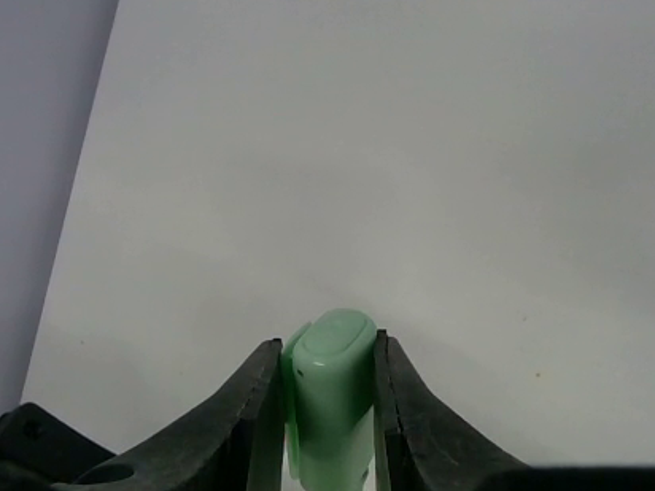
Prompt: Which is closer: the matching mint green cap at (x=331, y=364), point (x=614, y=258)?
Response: That would be the matching mint green cap at (x=331, y=364).

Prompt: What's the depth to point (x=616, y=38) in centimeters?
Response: It's roughly 28.4 centimetres from the lens.

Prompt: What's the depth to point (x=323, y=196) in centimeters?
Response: Depth: 39.8 centimetres.

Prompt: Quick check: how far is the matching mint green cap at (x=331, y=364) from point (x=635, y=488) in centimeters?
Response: ~10.1 centimetres

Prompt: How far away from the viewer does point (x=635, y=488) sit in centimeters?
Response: It's roughly 3.1 centimetres from the lens.

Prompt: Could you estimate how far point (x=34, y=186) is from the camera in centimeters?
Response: 66.0 centimetres, roughly.

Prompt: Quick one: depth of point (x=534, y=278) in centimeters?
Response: Approximately 29.1 centimetres.

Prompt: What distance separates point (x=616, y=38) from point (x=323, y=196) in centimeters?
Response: They're about 18.7 centimetres apart.

